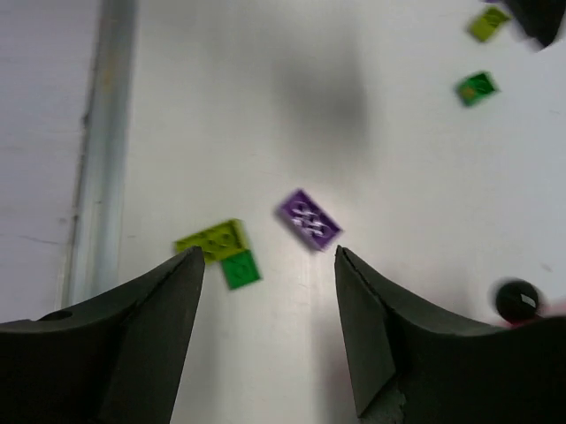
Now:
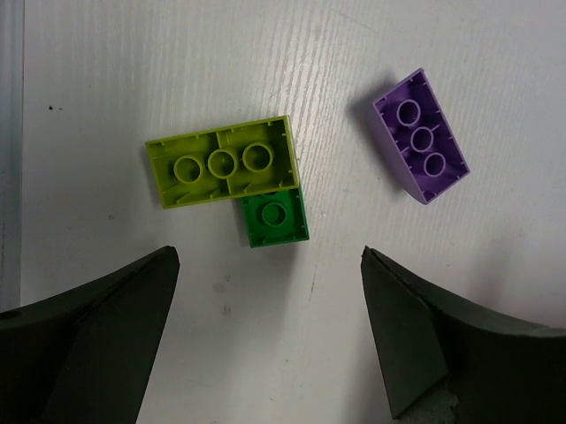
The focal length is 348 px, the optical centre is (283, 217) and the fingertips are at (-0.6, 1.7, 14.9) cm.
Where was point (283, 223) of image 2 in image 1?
[247, 273]
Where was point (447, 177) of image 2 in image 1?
[332, 235]
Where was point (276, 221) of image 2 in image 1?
[243, 273]
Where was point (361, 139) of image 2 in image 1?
[282, 227]
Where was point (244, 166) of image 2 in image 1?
[221, 244]
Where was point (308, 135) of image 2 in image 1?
[254, 229]
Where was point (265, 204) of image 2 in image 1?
[236, 266]
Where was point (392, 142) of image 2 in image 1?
[294, 222]
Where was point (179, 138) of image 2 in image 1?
[189, 236]
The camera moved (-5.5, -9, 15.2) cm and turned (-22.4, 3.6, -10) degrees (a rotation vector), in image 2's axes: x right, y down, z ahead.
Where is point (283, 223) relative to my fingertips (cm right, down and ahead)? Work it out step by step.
Match in image 1: (247, 273)
Lens distortion: small
Corrected for the turn = (247, 273) rotated by (22.4, -3.6, 10) degrees = (226, 126)
Shift in y = 126 - 223 = -97 px
Pixels from centre = 126 - 217 = -91 px
Depth = (focal length × move down - pixels from centre × move ahead) / shift = (348 × (-9) - (-91) × 15.2) / (-97) = (-3132 - (-1383.2)) / (-97) = -1748.8 / (-97) = 18.0 cm
Right of the camera = (x - centre x) × depth / focal length = (283 - 283) × 18.0 / 348 = 0.0 cm
Down from the camera = (y - centre y) × depth / focal length = (223 - 217) × 18.0 / 348 = 0.3 cm
From the fingertips = (right, down, depth) - fingertips = (0.0, 0.3, 18.0) - (-0.6, 1.7, 14.9) = (0.6, -1.4, 3.1) cm
Between the fingers? no
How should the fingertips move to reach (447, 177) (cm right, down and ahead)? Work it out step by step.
Match in image 1: (332, 235)
Lens distortion: small
Corrected for the turn = (332, 235) rotated by (22.4, -3.6, 10) degrees = (320, 102)
Shift in x = 320 - 447 = -127 px
Pixels from centre = 320 - 283 = 37 px
Depth = (focal length × move right - pixels from centre × move ahead) / shift = (348 × (-5.5) - 37 × 15.2) / (-127) = (-1914 - 562.4) / (-127) = -2476.4 / (-127) = 19.5 cm
Right of the camera = (x - centre x) × depth / focal length = (447 - 283) × 19.5 / 348 = 9.2 cm
Down from the camera = (y - centre y) × depth / focal length = (177 - 217) × 19.5 / 348 = -2.2 cm
From the fingertips = (right, down, depth) - fingertips = (9.2, -2.2, 19.5) - (-0.6, 1.7, 14.9) = (9.8, -3.9, 4.6) cm
Between the fingers? no
